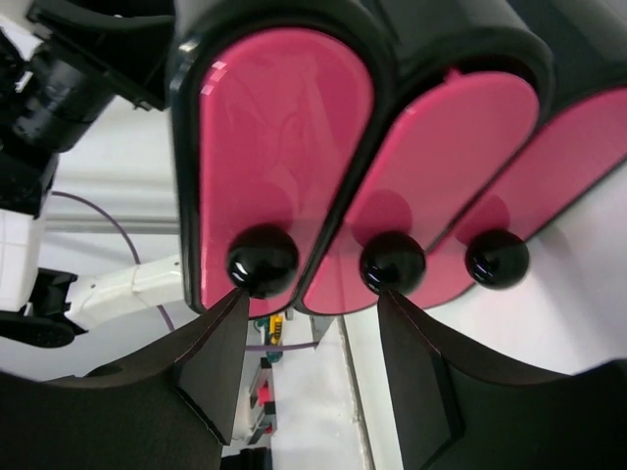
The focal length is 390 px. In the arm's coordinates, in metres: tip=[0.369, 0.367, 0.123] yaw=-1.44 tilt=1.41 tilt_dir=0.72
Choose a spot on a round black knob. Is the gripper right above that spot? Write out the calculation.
Round black knob: pixel (264, 260)
Where the gripper would land: (576, 290)
Offset right in the picture ≈ -0.004 m
Offset up in the picture ≈ 0.014 m
Picture right, in the arm's axes = (cos(yaw), sin(yaw)) = (cos(-1.44), sin(-1.44)) = (0.130, -0.991)
Picture up, in the arm's axes = (-sin(yaw), cos(yaw)) = (0.991, 0.130)
Move = offset right · picture right + offset up · picture up = -0.004 · (0.130, -0.991) + 0.014 · (0.991, 0.130) = (0.013, 0.006) m
New position = tip + move = (0.369, 0.367) + (0.013, 0.006) = (0.382, 0.373) m
Distance to move = √(0.013² + 0.006²) = 0.014 m
Lined up (within 0.02 m)? 0.014 < 0.02, so yes
